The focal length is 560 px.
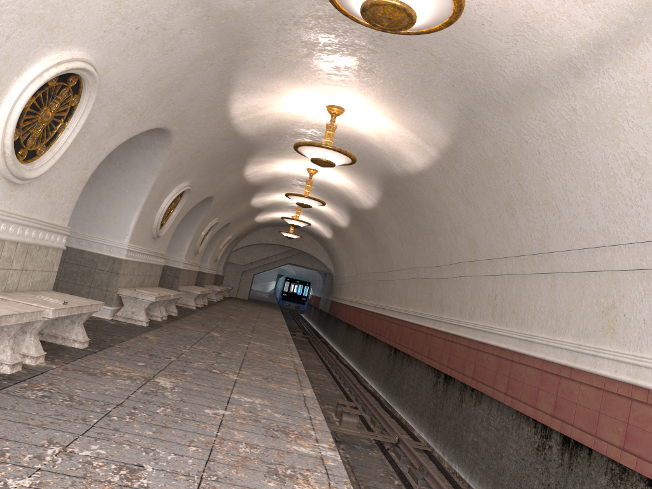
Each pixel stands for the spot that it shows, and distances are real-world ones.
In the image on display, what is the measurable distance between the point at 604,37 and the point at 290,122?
6.18 metres

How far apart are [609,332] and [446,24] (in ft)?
10.7

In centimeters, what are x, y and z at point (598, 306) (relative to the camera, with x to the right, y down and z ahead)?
(269, 61, 557)

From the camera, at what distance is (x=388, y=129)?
350 inches

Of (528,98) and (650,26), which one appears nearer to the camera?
(650,26)

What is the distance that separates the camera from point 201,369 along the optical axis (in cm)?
638

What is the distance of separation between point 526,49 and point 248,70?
3.51 meters

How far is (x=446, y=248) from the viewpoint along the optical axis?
10192mm

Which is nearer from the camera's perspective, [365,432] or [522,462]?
[522,462]

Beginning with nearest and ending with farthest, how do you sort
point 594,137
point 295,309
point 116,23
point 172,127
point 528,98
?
point 116,23 < point 594,137 < point 528,98 < point 172,127 < point 295,309

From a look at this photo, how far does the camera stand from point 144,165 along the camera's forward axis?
875 centimetres

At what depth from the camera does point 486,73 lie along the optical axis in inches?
230

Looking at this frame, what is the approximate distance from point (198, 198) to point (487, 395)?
7592mm

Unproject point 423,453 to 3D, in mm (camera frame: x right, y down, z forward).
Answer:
(1603, 3420, 9259)

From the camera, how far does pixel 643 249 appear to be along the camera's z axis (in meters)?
4.90

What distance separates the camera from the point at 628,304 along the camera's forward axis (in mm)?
5103

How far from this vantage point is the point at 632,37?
13.4 feet

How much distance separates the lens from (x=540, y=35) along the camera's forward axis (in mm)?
4814

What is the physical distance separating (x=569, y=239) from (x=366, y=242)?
11.4 meters

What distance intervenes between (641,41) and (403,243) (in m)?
9.15

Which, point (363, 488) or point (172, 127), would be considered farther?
point (172, 127)

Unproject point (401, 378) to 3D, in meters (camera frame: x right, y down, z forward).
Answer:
(1.69, 3.00, 12.63)

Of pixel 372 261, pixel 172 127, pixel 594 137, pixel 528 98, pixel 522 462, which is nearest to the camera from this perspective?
pixel 594 137
